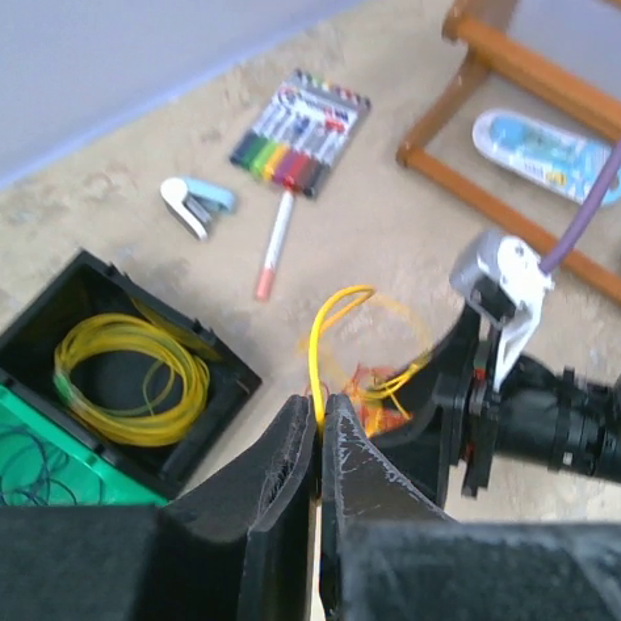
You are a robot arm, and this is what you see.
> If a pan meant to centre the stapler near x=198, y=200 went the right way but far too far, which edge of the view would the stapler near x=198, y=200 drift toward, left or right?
right
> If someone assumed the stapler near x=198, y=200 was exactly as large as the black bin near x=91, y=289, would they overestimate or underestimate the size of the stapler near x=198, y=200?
overestimate
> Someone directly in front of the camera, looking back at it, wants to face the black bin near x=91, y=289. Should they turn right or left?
right
